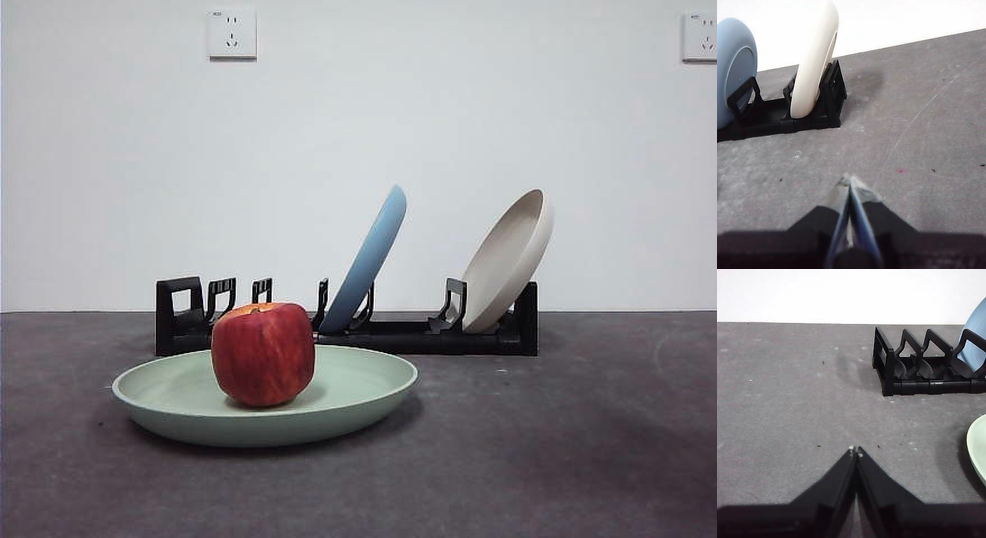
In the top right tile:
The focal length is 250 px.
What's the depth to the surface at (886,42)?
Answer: Approximately 73.1 cm
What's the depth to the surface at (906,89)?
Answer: Approximately 48.2 cm
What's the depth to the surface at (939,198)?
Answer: Approximately 25.9 cm
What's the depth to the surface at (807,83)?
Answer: Approximately 35.5 cm
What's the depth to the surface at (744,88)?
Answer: Approximately 46.4 cm
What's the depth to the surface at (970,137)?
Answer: Approximately 32.6 cm
